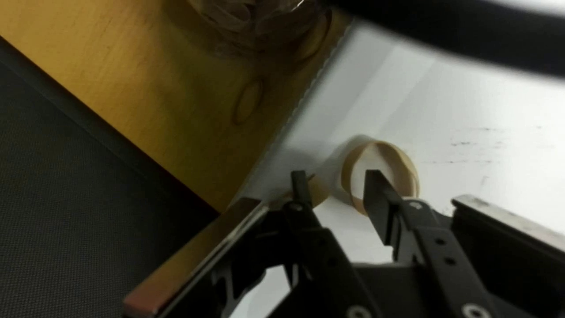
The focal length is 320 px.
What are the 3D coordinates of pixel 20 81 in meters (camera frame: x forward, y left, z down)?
(0.392, 0.316, -0.095)

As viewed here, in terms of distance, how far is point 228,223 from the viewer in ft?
0.380

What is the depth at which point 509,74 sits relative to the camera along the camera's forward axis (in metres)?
0.157

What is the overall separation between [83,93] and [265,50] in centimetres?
22.4

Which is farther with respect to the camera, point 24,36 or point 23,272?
point 24,36

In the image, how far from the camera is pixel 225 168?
1.225 ft

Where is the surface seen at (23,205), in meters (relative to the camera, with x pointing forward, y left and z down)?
(0.316, 0.253, 0.045)

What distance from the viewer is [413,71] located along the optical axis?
163mm

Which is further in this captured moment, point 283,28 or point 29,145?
point 29,145

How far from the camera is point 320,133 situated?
180mm

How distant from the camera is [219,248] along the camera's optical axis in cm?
10.2

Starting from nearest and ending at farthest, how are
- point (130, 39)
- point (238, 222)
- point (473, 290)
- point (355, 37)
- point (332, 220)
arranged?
point (473, 290), point (238, 222), point (355, 37), point (332, 220), point (130, 39)

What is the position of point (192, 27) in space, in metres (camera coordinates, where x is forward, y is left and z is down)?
(0.333, 0.093, -0.136)

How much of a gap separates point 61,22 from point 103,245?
247mm

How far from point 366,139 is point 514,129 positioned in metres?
0.073

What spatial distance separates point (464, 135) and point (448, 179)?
0.025 metres

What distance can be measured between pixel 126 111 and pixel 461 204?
360 mm

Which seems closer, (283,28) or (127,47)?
(283,28)

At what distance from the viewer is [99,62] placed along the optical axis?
362 millimetres

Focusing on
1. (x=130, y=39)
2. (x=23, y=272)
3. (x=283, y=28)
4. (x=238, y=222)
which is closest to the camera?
(x=238, y=222)

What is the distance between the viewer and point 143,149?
38.6 cm

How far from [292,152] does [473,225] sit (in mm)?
97

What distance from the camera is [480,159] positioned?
0.171 meters
